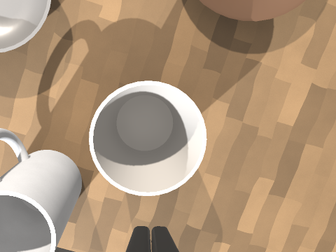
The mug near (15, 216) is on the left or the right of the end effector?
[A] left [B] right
[A] left
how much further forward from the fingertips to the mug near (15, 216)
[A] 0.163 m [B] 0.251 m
[A] 0.163 m
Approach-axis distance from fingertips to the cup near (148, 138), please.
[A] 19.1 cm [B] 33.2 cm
[A] 19.1 cm
